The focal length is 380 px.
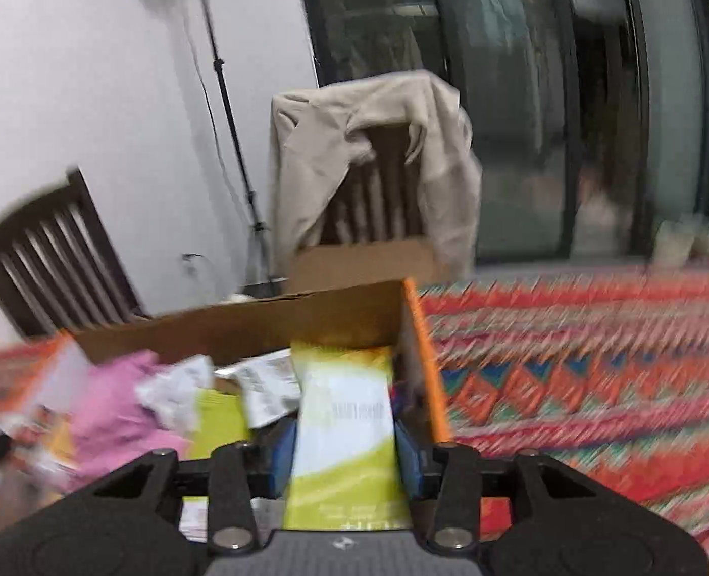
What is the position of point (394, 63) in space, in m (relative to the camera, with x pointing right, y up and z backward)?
(0.183, 1.021, -1.474)

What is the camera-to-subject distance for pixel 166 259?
4.154 ft

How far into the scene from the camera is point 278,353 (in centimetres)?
27.5

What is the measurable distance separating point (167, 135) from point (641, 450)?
1.636m

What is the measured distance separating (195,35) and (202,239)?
3.154 ft

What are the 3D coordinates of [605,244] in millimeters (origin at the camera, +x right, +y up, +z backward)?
(1499, 314, -1886)

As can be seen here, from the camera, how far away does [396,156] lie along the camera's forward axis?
939mm

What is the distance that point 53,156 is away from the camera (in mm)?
713

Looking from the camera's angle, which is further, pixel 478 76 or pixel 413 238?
pixel 478 76

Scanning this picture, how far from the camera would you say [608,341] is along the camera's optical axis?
27.1 centimetres

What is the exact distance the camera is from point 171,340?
29.5cm

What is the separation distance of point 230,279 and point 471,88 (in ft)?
4.833

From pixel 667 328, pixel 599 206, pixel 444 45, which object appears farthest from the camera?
pixel 599 206

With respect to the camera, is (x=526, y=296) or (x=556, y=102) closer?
(x=526, y=296)

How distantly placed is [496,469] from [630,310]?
32.3cm

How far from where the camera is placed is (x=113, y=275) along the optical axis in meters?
0.898

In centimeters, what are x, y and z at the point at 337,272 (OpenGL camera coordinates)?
(-4.3, 3.8, -92.5)

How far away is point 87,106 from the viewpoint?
2.716 feet

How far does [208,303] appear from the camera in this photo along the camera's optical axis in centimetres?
154.9

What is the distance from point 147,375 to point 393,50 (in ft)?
5.498

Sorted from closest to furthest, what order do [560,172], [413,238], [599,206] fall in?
[413,238], [560,172], [599,206]

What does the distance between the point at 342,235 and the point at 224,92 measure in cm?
77.1
